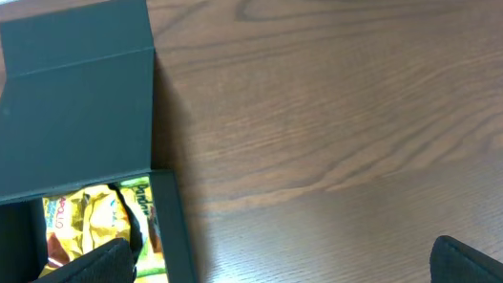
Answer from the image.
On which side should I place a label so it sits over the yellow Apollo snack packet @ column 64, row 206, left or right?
left
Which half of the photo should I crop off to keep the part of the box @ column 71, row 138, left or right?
right
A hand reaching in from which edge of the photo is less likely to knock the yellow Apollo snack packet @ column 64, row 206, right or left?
right
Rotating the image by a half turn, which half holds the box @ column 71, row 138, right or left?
right
